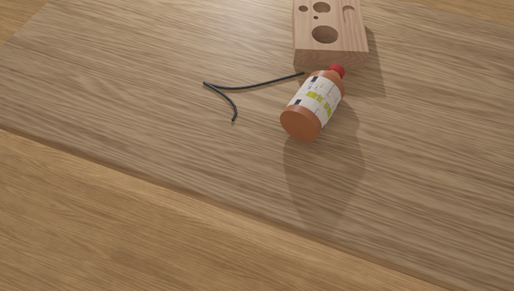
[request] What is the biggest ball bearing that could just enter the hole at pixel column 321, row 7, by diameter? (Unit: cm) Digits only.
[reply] 3.7
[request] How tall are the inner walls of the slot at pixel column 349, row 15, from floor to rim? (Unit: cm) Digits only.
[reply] 0.4
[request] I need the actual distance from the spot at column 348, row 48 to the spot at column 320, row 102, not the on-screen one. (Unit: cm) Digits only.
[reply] 16.5
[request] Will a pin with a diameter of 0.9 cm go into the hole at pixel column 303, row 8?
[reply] Yes.
